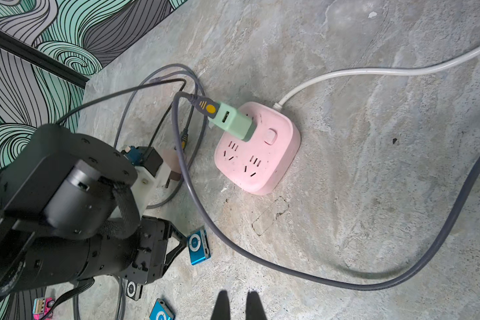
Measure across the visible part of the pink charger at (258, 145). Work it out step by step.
Physical size ≈ 9.8 cm
Edge pixels: (236, 184), (278, 112)
Size in pixels = √((278 − 236)² + (184 − 112)²) = 83 px
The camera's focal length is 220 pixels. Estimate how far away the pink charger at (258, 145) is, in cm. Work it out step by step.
Depth = focal length × physical size / size in pixels = 220 × 9.8 / 83 = 26.0 cm
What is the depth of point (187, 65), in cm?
45.5
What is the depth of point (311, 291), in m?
0.237
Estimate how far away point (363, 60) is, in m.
0.264
